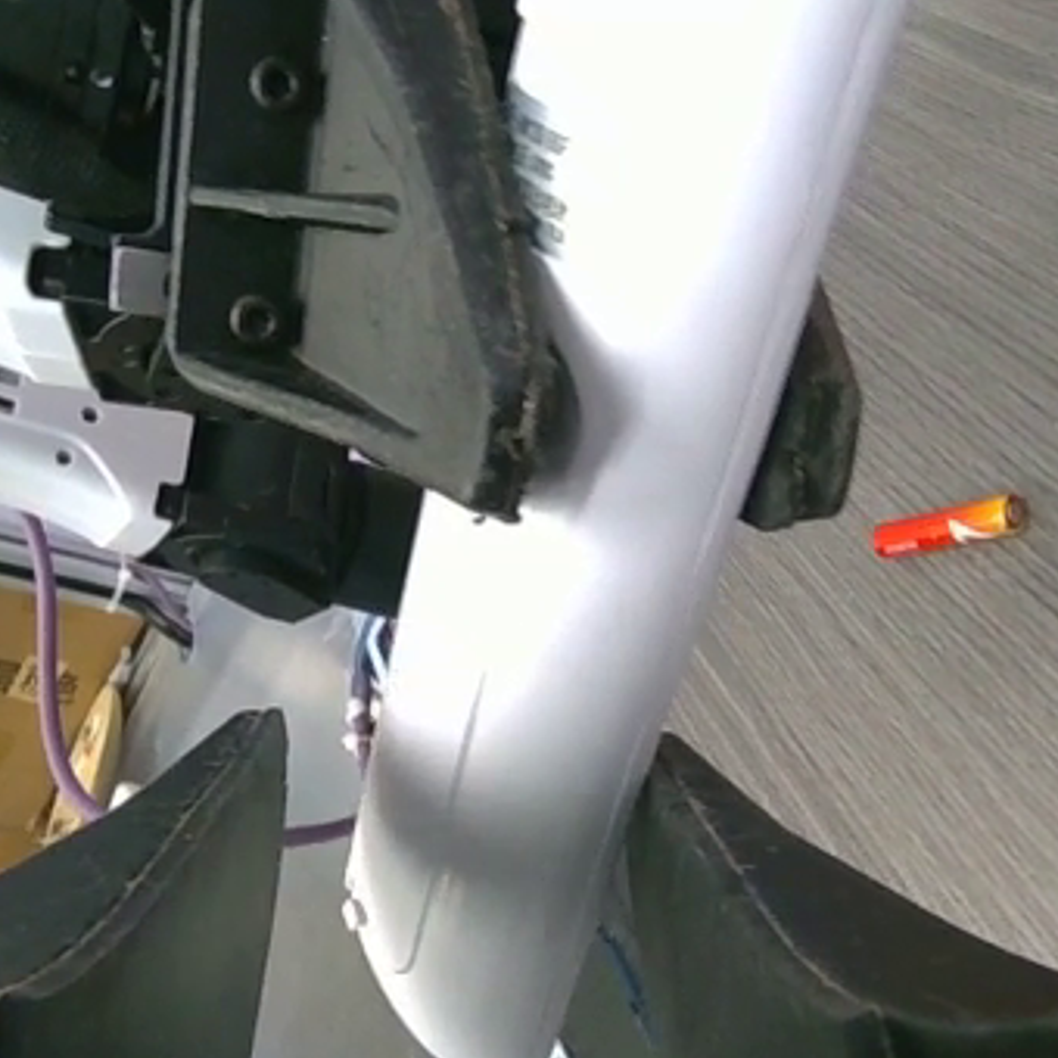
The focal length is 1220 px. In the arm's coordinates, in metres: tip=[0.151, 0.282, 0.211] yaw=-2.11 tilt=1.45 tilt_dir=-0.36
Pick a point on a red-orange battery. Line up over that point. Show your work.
Red-orange battery: at (991, 518)
Going straight down, the gripper lands at: (451, 740)
Error right in the picture ≈ -0.031 m, ignoring height (the point only appears right of the landing spot because of the viewpoint)
Error up in the picture ≈ 0.111 m
Picture right, in the arm's axes = (cos(yaw), sin(yaw)) = (cos(-2.11), sin(-2.11)) = (-0.513, -0.858)
Picture up, in the arm's axes = (-sin(yaw), cos(yaw)) = (0.858, -0.513)
Move = error right × picture right + error up × picture up = -0.031 × (-0.513, -0.858) + 0.111 × (0.858, -0.513) = (0.111, -0.030) m
Target = tip + move = (0.151, 0.282) + (0.111, -0.030) = (0.262, 0.252) m
Distance to move = √(0.111² + (-0.030)²) = 0.115 m
Lined up before moving (within 0.02 m)? 0.115 ≥ 0.02, so no
